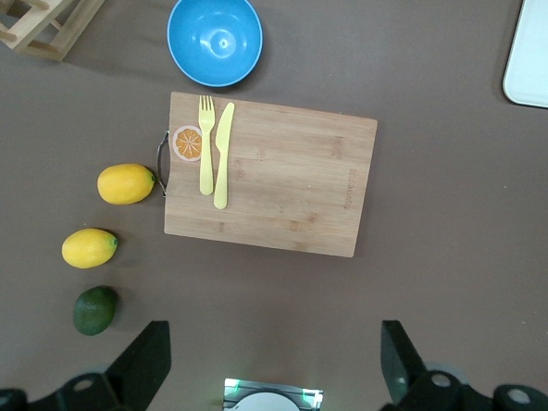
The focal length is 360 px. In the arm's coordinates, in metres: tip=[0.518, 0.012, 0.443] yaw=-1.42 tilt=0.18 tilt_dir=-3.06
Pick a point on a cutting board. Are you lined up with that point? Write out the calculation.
Cutting board: at (299, 161)
Spot straight below the gripper: (295, 160)
Error right in the picture ≈ 0.006 m
Error up in the picture ≈ -0.003 m
Picture right, in the arm's axes = (cos(yaw), sin(yaw)) = (cos(-1.42), sin(-1.42)) = (0.150, -0.989)
Picture up, in the arm's axes = (-sin(yaw), cos(yaw)) = (0.989, 0.150)
Move = error right · picture right + error up · picture up = 0.006 · (0.150, -0.989) + (-0.003) · (0.989, 0.150) = (-0.002, -0.006) m
Goal = tip + move = (0.518, 0.012) + (-0.002, -0.006) = (0.516, 0.006) m
Length of the move = √((-0.002)² + (-0.006)²) = 0.006 m
Lined up (within 0.02 m)? 0.006 < 0.02, so yes
